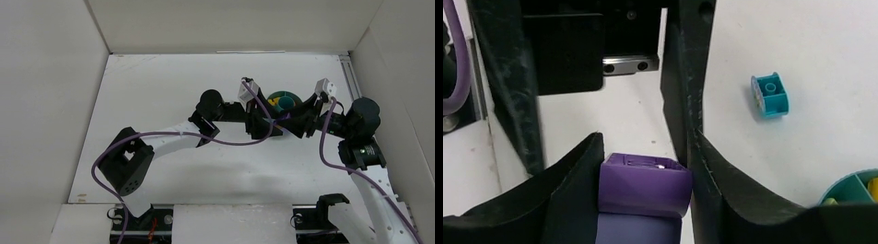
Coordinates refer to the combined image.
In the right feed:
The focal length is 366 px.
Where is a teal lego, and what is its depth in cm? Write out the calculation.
Position in the image: (769, 96)
Edges: (764, 76), (777, 115)
Size in pixels = √((777 - 764)² + (115 - 76)²) = 41 px
Real size ≈ 5.4 cm
Distance from the camera = focal length · real size / size in pixels = 366 · 5.4 / 41 = 48.2 cm
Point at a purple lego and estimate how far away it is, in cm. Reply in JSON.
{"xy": [639, 211], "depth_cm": 12.7}
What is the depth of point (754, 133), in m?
0.479
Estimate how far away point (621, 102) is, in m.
0.536
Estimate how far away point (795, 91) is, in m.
0.512
